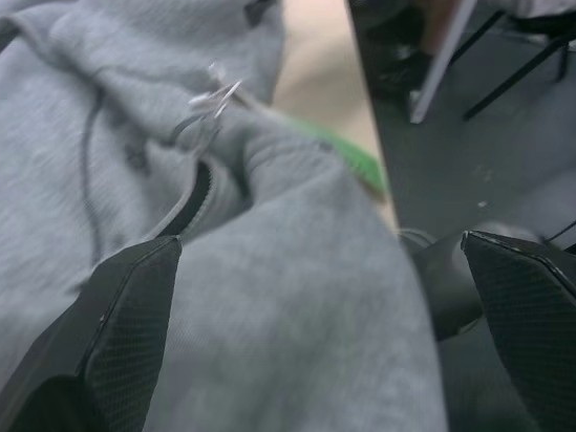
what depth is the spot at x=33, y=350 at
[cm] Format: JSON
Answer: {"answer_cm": 6.1}
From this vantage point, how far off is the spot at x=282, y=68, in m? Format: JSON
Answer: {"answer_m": 0.315}
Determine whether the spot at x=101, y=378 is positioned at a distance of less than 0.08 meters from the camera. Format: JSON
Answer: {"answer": true}
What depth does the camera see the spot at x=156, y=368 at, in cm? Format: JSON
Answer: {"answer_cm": 8.4}
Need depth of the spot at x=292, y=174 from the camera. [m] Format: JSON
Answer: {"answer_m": 0.159}
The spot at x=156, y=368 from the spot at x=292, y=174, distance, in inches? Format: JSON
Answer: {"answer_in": 3.7}
